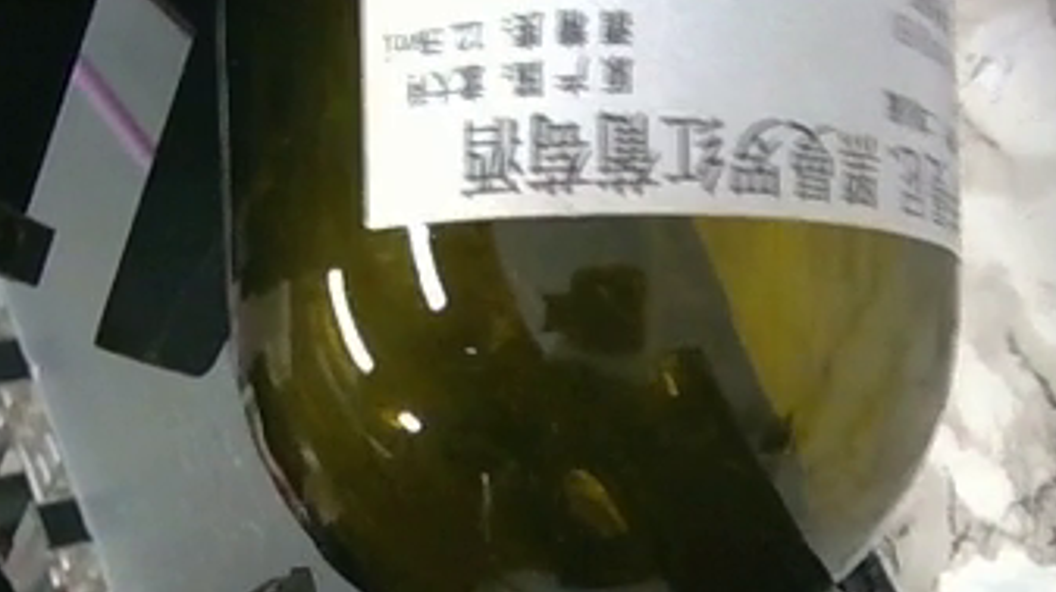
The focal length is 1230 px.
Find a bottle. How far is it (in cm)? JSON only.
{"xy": [587, 29], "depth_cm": 9.9}
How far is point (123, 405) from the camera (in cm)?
67.3
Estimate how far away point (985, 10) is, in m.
0.259
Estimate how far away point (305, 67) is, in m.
0.108
